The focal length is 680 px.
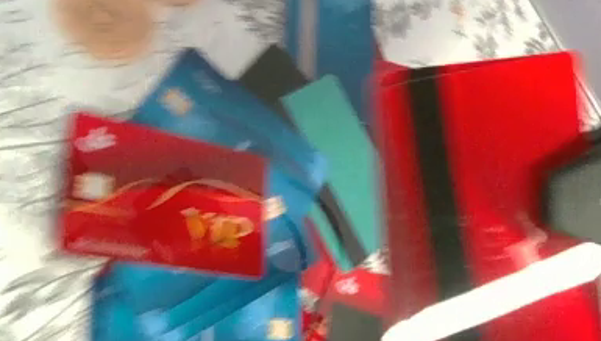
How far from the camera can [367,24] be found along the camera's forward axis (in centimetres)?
36.6

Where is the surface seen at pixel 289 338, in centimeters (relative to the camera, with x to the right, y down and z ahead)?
(-0.5, 7.2, 28.6)

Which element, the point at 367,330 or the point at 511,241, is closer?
the point at 511,241

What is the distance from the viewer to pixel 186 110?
287mm

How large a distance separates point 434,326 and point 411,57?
0.796 ft

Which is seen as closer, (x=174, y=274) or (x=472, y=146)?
(x=472, y=146)

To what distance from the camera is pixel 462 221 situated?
6.56 inches

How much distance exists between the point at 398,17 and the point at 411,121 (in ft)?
0.784

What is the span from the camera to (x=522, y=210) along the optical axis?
0.169m

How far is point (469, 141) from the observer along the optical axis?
0.166 meters

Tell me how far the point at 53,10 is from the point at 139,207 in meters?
0.083

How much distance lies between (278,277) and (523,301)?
0.449 feet

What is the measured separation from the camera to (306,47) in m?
0.336

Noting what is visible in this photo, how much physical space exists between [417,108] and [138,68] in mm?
153

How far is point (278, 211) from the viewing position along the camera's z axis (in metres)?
0.297

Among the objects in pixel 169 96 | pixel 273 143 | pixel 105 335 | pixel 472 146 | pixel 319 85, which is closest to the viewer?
pixel 472 146

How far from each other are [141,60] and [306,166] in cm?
8.7

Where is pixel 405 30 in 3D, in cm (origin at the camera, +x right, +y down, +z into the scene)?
(6.0, -8.0, 38.9)

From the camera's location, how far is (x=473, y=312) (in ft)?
0.553

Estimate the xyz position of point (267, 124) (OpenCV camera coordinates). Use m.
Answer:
(-0.015, -0.021, 0.309)

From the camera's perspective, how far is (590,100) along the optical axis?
21.38 inches

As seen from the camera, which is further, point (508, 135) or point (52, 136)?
point (52, 136)

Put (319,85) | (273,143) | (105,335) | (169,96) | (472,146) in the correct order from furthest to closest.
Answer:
(319,85), (273,143), (169,96), (105,335), (472,146)
